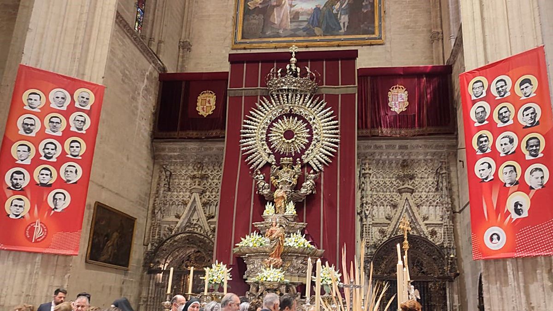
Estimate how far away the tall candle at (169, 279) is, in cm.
694.3
